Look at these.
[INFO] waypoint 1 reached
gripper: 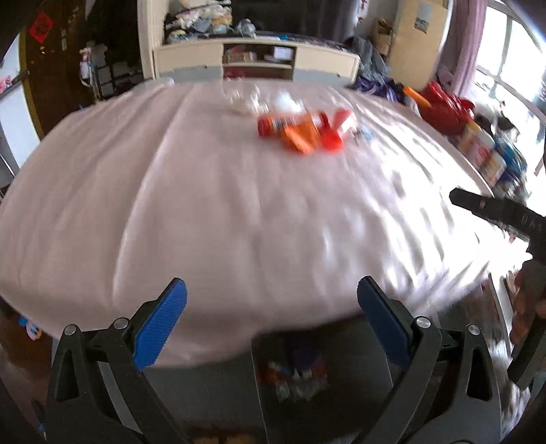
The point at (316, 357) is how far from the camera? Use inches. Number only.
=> 15.0
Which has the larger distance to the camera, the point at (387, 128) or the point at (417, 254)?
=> point at (387, 128)
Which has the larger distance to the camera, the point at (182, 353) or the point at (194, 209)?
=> point at (194, 209)
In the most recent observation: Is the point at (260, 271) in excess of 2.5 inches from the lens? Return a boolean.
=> true
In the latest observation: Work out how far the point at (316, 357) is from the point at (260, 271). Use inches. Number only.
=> 14.6
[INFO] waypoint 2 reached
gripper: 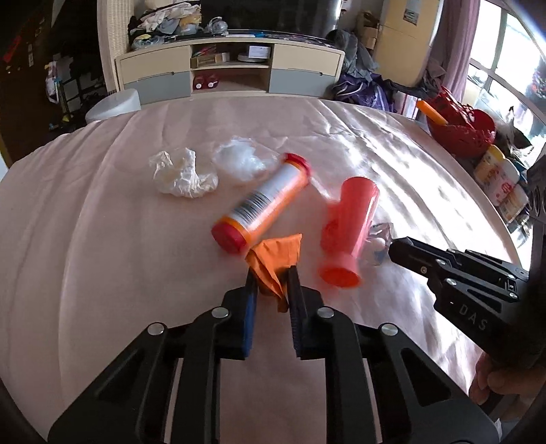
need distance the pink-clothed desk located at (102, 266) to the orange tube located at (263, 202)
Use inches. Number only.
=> 5.3
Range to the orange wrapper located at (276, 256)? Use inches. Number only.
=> 4.3
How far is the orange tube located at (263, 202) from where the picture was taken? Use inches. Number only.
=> 5.6
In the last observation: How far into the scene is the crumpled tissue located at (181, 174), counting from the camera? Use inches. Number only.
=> 5.7
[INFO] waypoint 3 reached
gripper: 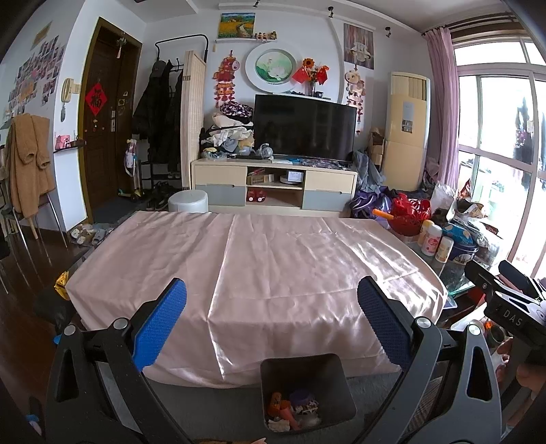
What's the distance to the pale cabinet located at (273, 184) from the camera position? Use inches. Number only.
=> 72.6
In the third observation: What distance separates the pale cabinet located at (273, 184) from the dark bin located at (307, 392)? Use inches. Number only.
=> 63.5
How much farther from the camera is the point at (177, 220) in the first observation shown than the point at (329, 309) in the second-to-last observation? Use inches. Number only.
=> 3.2
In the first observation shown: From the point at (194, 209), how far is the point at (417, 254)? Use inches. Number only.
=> 8.1
